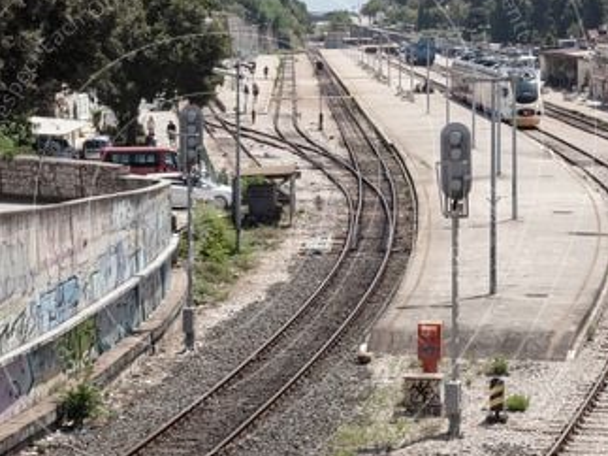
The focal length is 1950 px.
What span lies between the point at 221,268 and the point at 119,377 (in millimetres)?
12921

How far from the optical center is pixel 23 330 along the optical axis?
87.6ft

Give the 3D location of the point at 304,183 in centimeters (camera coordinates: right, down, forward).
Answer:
(0, -145, 6406)

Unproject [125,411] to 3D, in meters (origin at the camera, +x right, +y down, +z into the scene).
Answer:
(-2.59, 2.66, 28.19)

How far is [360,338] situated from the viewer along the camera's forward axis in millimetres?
34780

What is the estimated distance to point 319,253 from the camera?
47574 mm

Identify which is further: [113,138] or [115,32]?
[113,138]

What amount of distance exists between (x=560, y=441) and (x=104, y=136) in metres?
44.8

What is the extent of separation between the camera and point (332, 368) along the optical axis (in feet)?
105

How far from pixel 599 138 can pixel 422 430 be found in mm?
55177

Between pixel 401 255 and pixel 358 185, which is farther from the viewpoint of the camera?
pixel 358 185

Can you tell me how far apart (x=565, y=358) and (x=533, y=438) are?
629 centimetres

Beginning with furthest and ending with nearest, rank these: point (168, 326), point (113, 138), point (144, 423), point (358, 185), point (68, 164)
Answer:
point (113, 138) → point (358, 185) → point (68, 164) → point (168, 326) → point (144, 423)

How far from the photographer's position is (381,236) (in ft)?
165

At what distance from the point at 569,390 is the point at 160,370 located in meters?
6.71

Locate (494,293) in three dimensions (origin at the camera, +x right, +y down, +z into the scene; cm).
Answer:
(371, 127, 3834)

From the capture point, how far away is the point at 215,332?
118 ft

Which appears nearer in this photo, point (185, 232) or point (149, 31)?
point (185, 232)

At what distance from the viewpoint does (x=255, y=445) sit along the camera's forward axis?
25637mm

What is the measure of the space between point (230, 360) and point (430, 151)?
4116 centimetres

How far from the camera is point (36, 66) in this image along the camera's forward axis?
142 ft

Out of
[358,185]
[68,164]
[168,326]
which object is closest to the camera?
[168,326]

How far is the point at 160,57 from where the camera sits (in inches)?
2850
